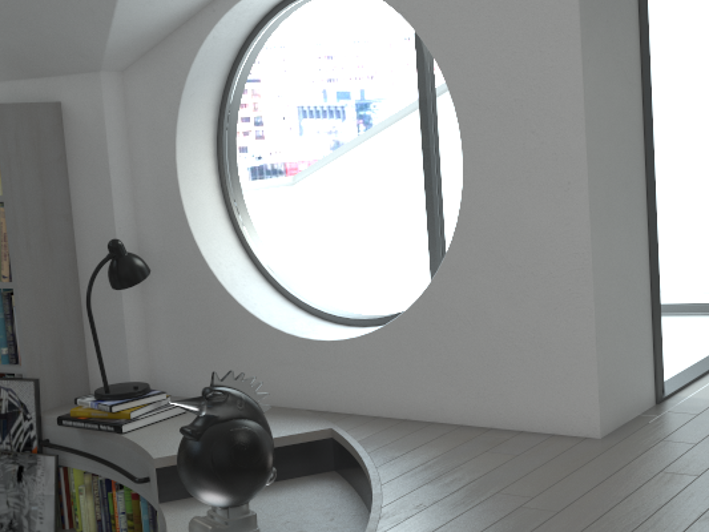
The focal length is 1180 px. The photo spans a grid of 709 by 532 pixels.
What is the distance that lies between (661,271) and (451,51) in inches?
956

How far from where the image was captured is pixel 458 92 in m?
4.33

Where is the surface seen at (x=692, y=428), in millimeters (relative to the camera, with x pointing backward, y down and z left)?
(-4207, 592, -1225)

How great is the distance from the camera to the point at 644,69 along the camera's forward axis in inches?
175

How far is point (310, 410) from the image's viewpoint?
4964 mm

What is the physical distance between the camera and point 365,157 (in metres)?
24.9

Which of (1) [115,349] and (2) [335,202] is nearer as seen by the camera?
(1) [115,349]

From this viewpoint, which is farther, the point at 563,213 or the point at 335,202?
the point at 335,202

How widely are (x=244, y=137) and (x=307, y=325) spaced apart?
30.2 metres

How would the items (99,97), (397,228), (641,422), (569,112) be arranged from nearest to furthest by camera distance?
(569,112) → (641,422) → (99,97) → (397,228)

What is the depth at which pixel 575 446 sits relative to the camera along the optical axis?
162 inches

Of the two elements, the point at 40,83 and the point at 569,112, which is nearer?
the point at 569,112

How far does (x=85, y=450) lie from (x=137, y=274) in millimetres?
779

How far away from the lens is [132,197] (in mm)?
5404

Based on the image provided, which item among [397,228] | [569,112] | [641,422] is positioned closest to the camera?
[569,112]

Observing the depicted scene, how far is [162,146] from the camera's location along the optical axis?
527 cm

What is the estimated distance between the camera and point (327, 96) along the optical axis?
35.0 m

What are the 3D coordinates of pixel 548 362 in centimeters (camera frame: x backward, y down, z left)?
(-426, 35, -71)

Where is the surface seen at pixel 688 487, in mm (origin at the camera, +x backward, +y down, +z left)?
(-3574, 683, -1028)

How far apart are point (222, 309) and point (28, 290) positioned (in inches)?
33.9

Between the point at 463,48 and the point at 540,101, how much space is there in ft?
1.22

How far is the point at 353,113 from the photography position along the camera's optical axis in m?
35.1

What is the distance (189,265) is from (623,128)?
203 centimetres
